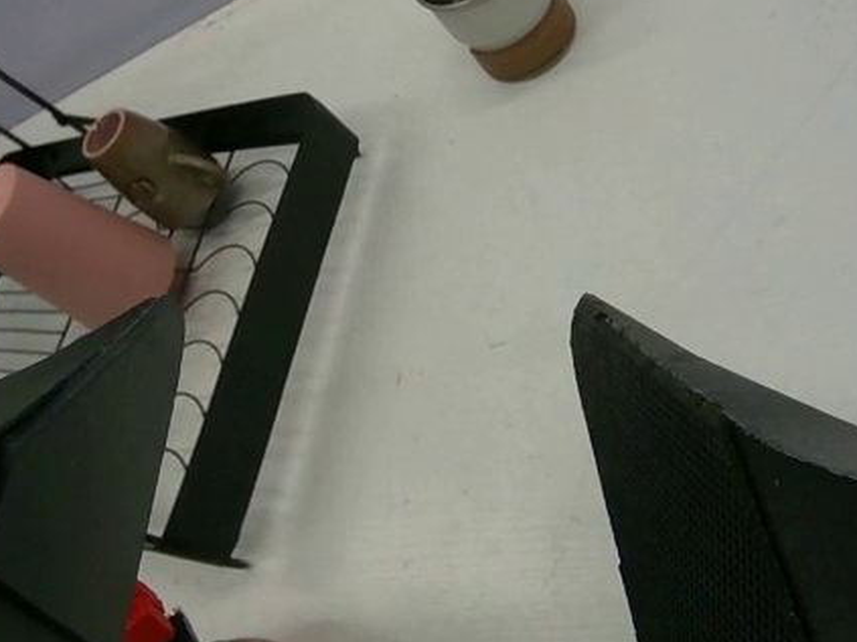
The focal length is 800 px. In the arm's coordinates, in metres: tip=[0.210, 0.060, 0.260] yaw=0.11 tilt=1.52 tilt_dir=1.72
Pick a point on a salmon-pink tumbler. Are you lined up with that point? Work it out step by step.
Salmon-pink tumbler: pixel (82, 256)
Where the gripper would land if lowered straight down: (731, 554)
Offset right in the picture ≈ -0.334 m
Offset up in the picture ≈ 0.206 m
Picture right, in the arm's axes = (cos(yaw), sin(yaw)) = (cos(0.11), sin(0.11)) = (0.994, 0.110)
Picture up, in the arm's axes = (-sin(yaw), cos(yaw)) = (-0.110, 0.994)
Move = offset right × picture right + offset up × picture up = -0.334 × (0.994, 0.110) + 0.206 × (-0.110, 0.994) = (-0.355, 0.168) m
Goal = tip + move = (0.210, 0.060) + (-0.355, 0.168) = (-0.145, 0.228) m
Length of the move = √((-0.355)² + 0.168²) = 0.393 m
Lined up (within 0.02 m)? 0.393 ≥ 0.02, so no
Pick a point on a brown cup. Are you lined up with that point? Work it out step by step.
Brown cup: pixel (148, 163)
Where the gripper would land if lowered straight down: (731, 554)
Offset right in the picture ≈ -0.300 m
Offset up in the picture ≈ 0.277 m
Picture right, in the arm's axes = (cos(yaw), sin(yaw)) = (cos(0.11), sin(0.11)) = (0.994, 0.110)
Picture up, in the arm's axes = (-sin(yaw), cos(yaw)) = (-0.110, 0.994)
Move = offset right × picture right + offset up × picture up = -0.300 × (0.994, 0.110) + 0.277 × (-0.110, 0.994) = (-0.329, 0.242) m
Goal = tip + move = (0.210, 0.060) + (-0.329, 0.242) = (-0.119, 0.302) m
Length of the move = √((-0.329)² + 0.242²) = 0.408 m
Lined up (within 0.02 m)? 0.408 ≥ 0.02, so no
